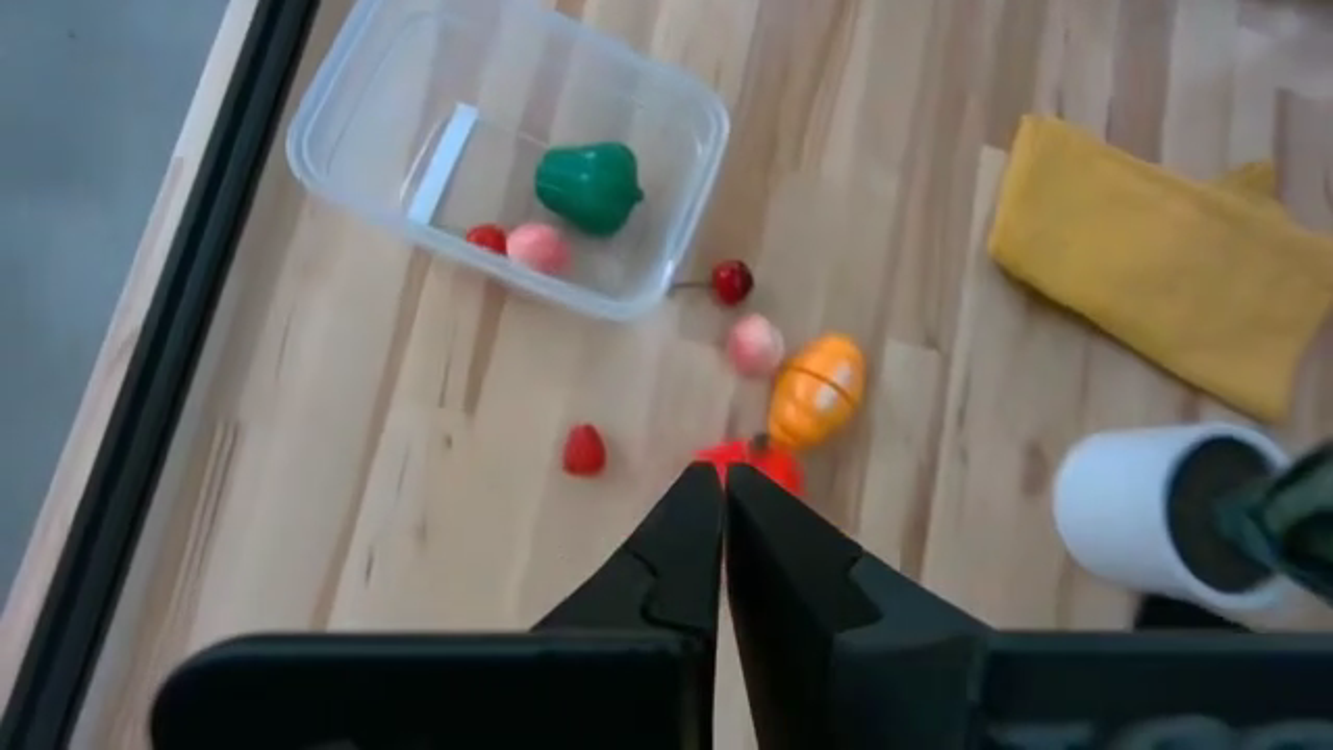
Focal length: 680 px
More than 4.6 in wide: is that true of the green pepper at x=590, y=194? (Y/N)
N

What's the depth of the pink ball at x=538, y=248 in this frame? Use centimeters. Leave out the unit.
34.8

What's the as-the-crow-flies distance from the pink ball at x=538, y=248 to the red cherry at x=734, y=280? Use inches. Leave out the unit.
4.2

